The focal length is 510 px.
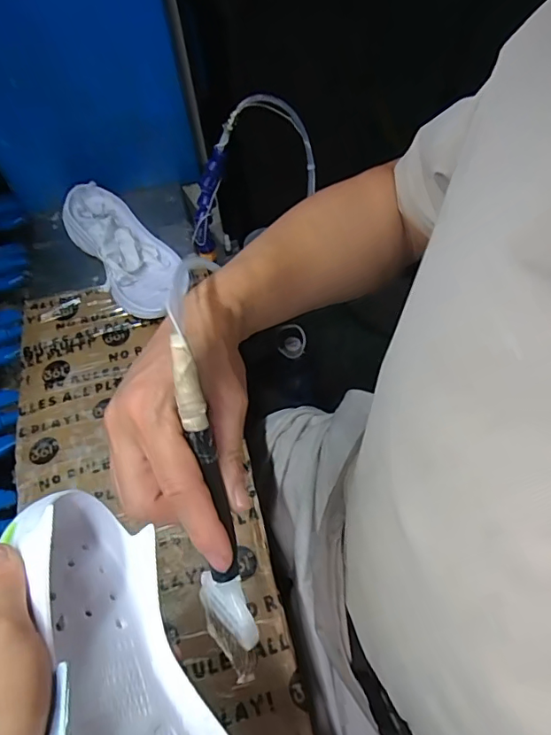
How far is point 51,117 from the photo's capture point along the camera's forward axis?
0.92m

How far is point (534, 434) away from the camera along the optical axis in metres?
0.17

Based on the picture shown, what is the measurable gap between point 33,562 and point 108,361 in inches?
15.39

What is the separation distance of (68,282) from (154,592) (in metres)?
0.52

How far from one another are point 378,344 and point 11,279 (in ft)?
3.28

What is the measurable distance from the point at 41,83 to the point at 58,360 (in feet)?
1.74

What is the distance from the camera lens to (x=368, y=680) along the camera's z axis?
1.182 feet

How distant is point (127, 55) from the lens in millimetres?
890

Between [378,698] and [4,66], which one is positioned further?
[4,66]

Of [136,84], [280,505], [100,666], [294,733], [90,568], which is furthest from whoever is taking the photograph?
[136,84]

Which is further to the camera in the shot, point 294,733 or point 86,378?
point 86,378

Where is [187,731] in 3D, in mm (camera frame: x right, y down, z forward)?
(-44, 184, 256)

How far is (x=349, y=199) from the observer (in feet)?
1.25

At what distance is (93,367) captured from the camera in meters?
0.62

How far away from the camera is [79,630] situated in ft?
0.86

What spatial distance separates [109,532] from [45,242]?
1.911ft

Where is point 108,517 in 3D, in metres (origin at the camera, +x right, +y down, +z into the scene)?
(-0.107, 0.097, 0.327)

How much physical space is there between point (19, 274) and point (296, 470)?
0.51 m

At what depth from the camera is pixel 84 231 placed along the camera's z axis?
27.94 inches

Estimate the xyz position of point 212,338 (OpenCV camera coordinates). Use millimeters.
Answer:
(-37, -17, 296)

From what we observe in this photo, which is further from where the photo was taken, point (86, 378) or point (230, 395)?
point (86, 378)

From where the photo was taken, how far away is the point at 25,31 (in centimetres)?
72.3

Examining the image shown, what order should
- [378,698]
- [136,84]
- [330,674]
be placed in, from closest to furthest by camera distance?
[378,698]
[330,674]
[136,84]
